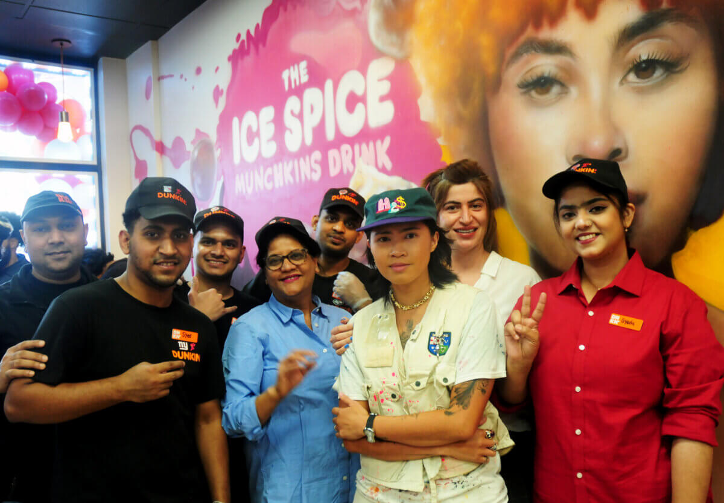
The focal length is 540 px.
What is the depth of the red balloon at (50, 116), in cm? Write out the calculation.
Edge pixels: (52, 101), (46, 127)
True span ≈ 30.4 cm
Span in pixels = √((52 − 46)² + (127 − 101)²) = 27 px
Distance = focal length × true span / span in pixels = 540 × 30.4 / 27 = 608.0 cm
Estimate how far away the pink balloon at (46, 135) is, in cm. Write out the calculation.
Edge pixels: (36, 136), (56, 136)
True span ≈ 23.6 cm
Span in pixels = 56 − 36 = 20 px
Distance = focal length × true span / span in pixels = 540 × 23.6 / 20 = 637.2 cm
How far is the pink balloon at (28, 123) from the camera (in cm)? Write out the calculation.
Edge pixels: (16, 124), (43, 124)
True span ≈ 30.8 cm
Span in pixels = 43 − 16 = 27 px
Distance = focal length × true span / span in pixels = 540 × 30.8 / 27 = 616.0 cm
